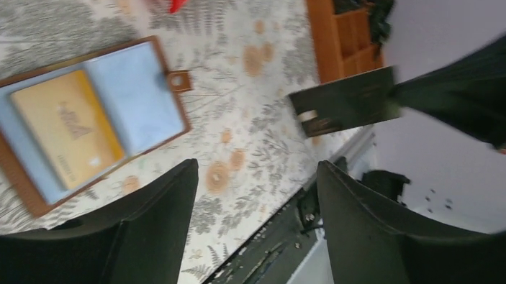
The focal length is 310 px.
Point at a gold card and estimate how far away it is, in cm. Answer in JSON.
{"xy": [57, 105], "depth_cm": 24.0}
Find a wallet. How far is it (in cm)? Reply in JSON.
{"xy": [129, 80], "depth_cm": 28.1}
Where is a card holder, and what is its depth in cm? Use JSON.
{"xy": [41, 203], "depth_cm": 23.7}
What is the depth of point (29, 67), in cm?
23.5
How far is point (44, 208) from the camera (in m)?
0.24
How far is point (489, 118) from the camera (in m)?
0.23
